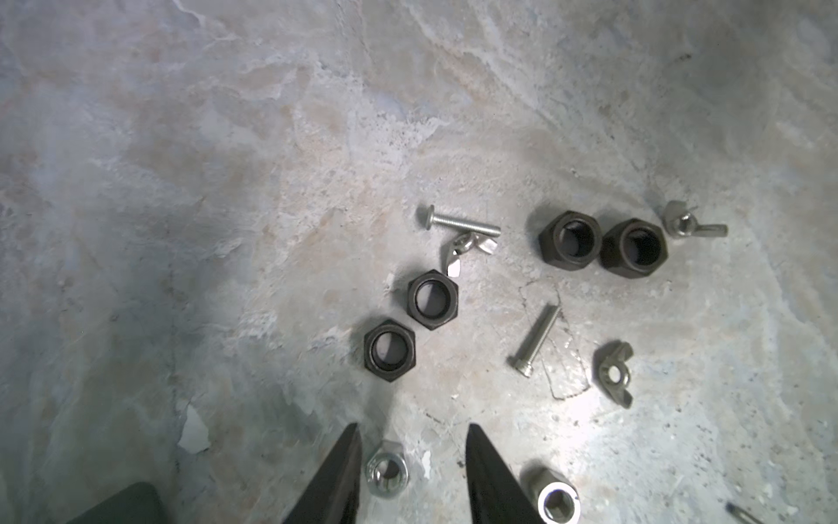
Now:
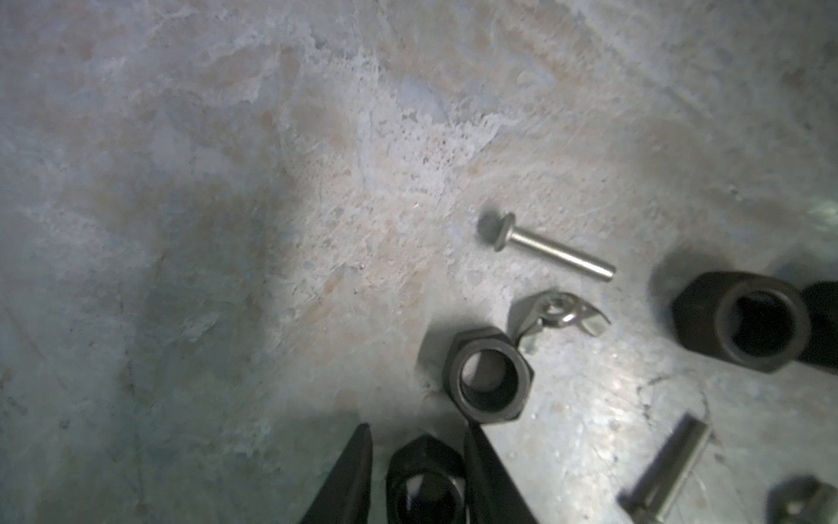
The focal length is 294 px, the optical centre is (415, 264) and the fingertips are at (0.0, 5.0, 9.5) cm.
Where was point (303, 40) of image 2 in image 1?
[313, 63]
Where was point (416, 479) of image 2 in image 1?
[382, 337]
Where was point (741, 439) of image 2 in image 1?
[579, 319]
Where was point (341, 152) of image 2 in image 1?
[336, 135]
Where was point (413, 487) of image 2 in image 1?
[380, 343]
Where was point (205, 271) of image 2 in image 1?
[234, 209]
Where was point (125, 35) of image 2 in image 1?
[186, 48]
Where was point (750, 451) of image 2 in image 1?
[583, 325]
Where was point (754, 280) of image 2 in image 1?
[574, 214]
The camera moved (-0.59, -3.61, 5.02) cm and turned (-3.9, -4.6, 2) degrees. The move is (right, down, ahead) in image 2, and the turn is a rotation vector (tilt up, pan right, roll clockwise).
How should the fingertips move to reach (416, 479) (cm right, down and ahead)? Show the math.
Match in image 1: (382, 337)
Lens distortion: small
Without the rotation = (382, 337) rotated by (3.9, 4.6, -2) degrees = (408, 316)
Parallax in y = 316 - 479 = -163 px
Pixels from centre = 316 - 264 = 52 px
Depth = (focal length * move down - pixels from centre * move ahead) / parallax = (294 * (-3.61) - 52 * 5.02) / (-163) = (-1061.34 - 261.04) / (-163) = -1322.38 / (-163) = 8.1 cm
Right of the camera: about 0.0 cm
Down from the camera: about 5.6 cm
From the fingertips = (right, down, depth) - fingertips = (0.0, 5.6, 8.1) - (0.0, 5.0, 9.5) = (0.0, 0.6, -1.4) cm
Between the fingers? yes
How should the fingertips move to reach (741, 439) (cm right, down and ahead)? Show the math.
Match in image 1: (579, 319)
Lens distortion: small
Without the rotation = (579, 319) rotated by (3.9, 4.6, -2) degrees = (611, 294)
Parallax in y = 294 - 439 = -145 px
Pixels from centre = 294 - 264 = 30 px
Depth = (focal length * move down - pixels from centre * move ahead) / parallax = (294 * (-3.61) - 30 * 5.02) / (-145) = (-1061.34 - 150.6) / (-145) = -1211.94 / (-145) = 8.4 cm
Right of the camera: about 9.4 cm
Down from the camera: about 4.7 cm
From the fingertips = (right, down, depth) - fingertips = (9.4, 4.7, 8.4) - (0.0, 5.0, 9.5) = (9.4, -0.3, -1.1) cm
Between the fingers? no
